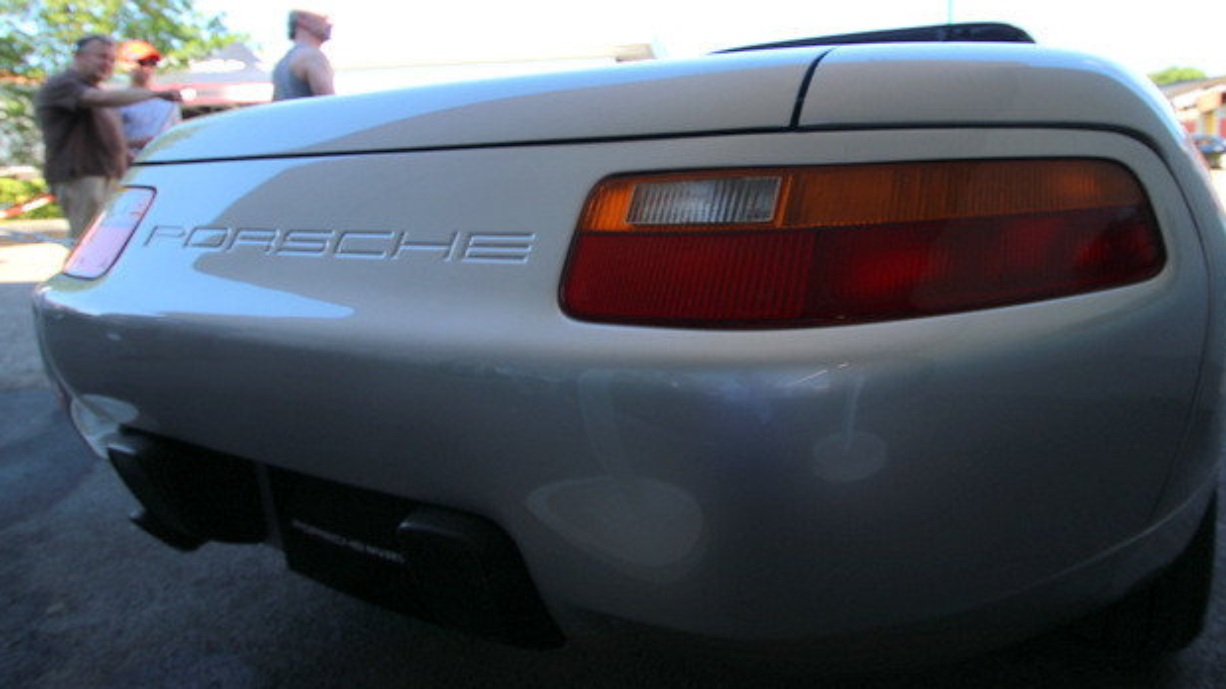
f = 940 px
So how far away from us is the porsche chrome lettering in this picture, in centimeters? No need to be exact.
It's 130 centimetres away.
